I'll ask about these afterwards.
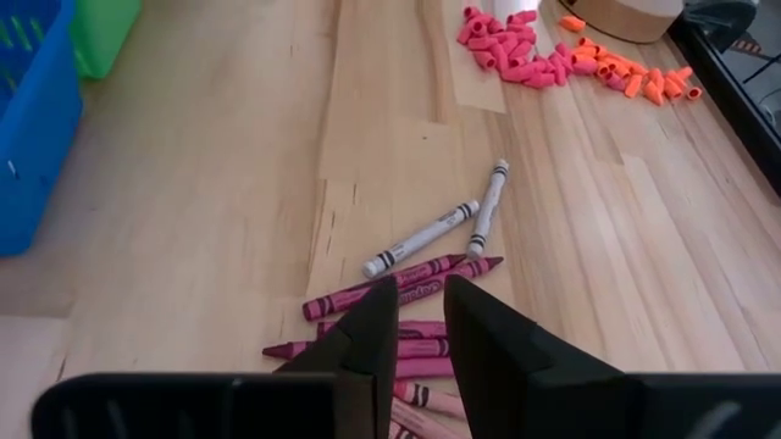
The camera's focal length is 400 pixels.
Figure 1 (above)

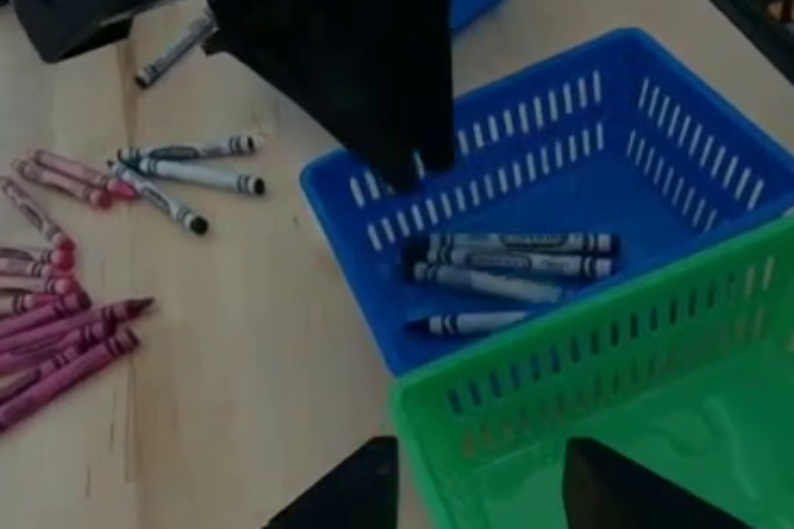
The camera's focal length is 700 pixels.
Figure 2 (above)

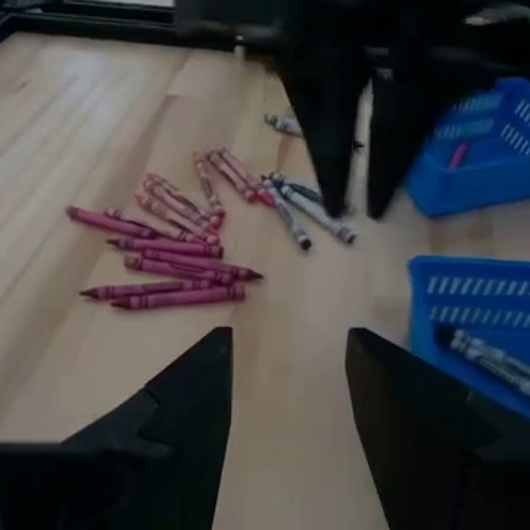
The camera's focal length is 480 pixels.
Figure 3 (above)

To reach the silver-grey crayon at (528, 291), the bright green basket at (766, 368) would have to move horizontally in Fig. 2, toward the left.
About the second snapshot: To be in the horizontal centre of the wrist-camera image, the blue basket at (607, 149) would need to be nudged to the left.
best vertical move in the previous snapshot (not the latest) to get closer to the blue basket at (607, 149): up
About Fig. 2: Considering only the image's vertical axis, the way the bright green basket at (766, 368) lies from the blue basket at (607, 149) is down.
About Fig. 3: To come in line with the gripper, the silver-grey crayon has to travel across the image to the left.
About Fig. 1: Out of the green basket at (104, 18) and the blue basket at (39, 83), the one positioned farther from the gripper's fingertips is the green basket.
